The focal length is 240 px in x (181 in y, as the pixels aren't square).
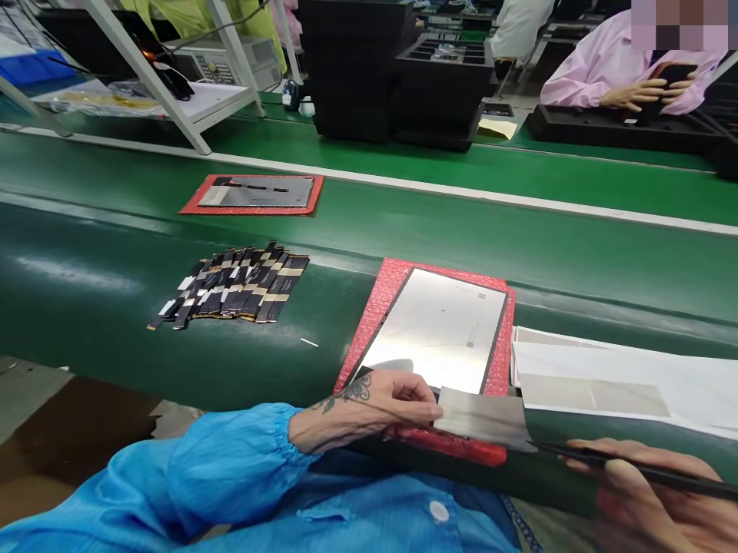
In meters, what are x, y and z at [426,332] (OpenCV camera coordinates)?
(0.077, 0.099, 0.313)

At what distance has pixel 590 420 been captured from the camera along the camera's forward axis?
285mm

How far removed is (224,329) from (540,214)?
0.645 meters

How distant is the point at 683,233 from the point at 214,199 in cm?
101.3

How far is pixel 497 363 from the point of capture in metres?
0.295

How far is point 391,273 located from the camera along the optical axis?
36.9 cm

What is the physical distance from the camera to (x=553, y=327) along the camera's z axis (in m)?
0.353

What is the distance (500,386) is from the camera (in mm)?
280

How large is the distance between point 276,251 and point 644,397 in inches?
23.84

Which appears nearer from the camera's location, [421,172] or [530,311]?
[530,311]

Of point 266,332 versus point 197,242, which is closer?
point 266,332

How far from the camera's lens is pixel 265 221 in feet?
1.677

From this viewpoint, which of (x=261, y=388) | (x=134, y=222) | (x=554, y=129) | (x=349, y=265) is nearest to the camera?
(x=261, y=388)

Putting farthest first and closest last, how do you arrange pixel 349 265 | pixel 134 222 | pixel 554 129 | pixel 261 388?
pixel 554 129, pixel 134 222, pixel 349 265, pixel 261 388

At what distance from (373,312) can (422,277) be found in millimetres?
103

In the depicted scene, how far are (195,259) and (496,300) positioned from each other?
52.2 cm

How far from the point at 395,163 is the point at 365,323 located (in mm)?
687

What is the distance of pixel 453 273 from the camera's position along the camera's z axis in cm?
36.5

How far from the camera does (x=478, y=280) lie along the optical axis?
0.361 meters

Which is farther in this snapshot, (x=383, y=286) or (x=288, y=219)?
(x=288, y=219)

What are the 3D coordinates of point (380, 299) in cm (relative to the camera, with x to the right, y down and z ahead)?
(1.7, 4.4, 34.3)

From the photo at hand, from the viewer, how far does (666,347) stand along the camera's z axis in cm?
33.7

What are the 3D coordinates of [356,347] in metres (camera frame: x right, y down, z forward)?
(-0.015, 0.122, 0.309)
